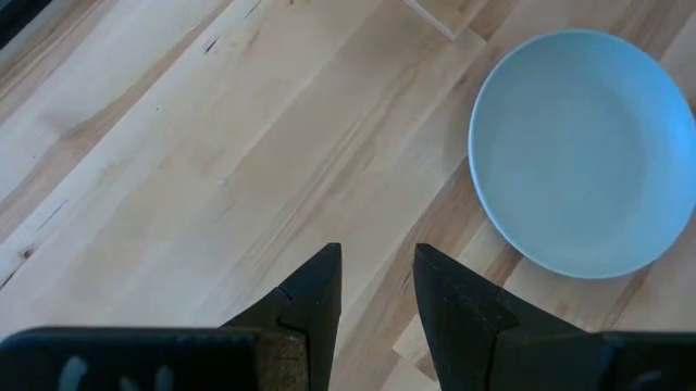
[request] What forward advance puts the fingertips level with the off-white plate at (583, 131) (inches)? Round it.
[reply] 8 in
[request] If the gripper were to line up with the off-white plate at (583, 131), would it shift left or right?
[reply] right
